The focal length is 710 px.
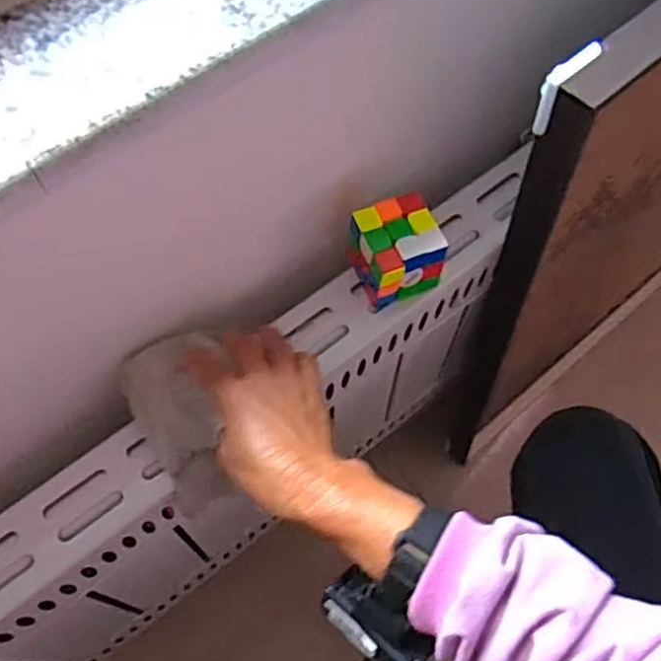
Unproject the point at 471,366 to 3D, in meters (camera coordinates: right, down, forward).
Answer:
(0.150, 0.041, 0.753)

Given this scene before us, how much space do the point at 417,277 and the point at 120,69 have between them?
25.8cm

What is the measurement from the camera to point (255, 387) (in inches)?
17.61

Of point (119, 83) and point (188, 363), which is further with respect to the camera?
point (188, 363)

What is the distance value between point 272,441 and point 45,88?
22.1 centimetres

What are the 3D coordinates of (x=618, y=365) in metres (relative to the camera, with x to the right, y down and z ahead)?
(0.553, 0.072, 1.356)

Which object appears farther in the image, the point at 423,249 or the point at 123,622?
the point at 123,622

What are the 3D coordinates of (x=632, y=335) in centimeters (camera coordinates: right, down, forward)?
(57.6, 1.5, 134.8)

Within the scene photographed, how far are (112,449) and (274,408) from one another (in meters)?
0.135

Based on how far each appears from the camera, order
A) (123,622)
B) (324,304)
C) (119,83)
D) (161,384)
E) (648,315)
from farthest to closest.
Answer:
(648,315) → (123,622) → (324,304) → (161,384) → (119,83)

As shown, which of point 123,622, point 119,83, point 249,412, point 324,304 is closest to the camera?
point 119,83

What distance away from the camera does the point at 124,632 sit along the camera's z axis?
27.49 inches

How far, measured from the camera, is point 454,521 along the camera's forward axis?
15.60 inches

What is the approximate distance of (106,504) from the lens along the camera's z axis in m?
0.485

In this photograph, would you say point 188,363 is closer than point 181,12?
No

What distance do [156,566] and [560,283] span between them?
51.7cm

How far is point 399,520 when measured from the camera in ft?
1.285

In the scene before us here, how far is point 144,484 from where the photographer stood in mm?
490

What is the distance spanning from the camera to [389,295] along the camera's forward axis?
0.536 metres

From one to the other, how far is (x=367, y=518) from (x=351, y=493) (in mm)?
17

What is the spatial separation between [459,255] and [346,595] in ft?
0.980

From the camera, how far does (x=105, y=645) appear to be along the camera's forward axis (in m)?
0.687

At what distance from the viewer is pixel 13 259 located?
1.428 ft
